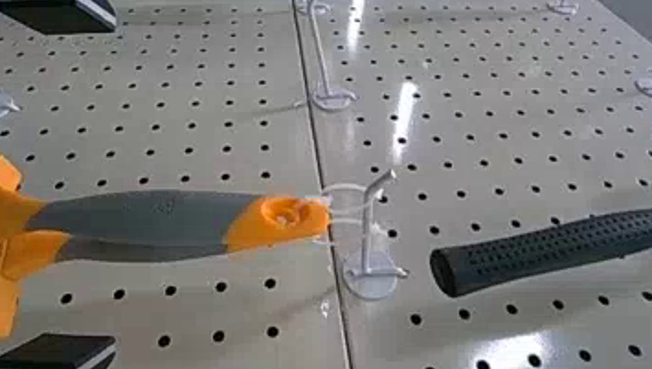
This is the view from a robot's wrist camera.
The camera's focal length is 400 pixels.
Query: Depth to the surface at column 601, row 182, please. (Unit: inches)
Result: Roughly 12.2 in from the viewpoint.
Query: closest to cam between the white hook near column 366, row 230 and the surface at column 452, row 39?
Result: The white hook near column 366, row 230 is the nearer one.
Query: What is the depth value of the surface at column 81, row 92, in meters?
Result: Estimated at 0.336 m.
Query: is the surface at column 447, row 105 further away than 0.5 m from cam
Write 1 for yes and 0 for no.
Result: 0
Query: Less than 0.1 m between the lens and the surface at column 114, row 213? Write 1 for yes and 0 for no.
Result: 0
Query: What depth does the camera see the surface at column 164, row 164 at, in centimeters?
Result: 29.5 cm from the camera.
